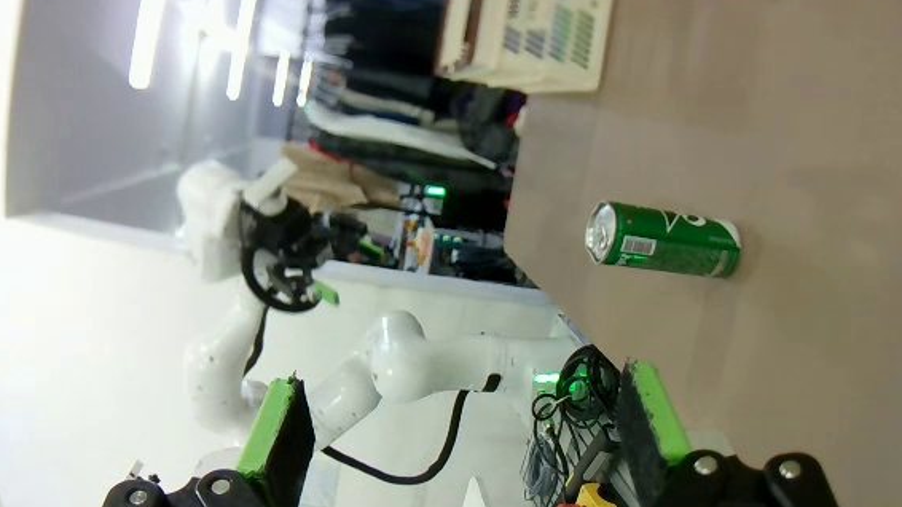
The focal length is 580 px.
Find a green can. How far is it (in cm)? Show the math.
Location: (625, 236)
Edge pixels: (659, 270), (666, 210)
Apparent size = sqrt((666 - 659)**2 + (270 - 210)**2) = 60 px
Real size ~ 4.9 cm
Depth = focal length * real size / apparent size = 580 * 4.9 / 60 = 47.4 cm
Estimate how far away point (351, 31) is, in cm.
201.1
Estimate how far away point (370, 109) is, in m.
2.090
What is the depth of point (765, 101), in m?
0.443
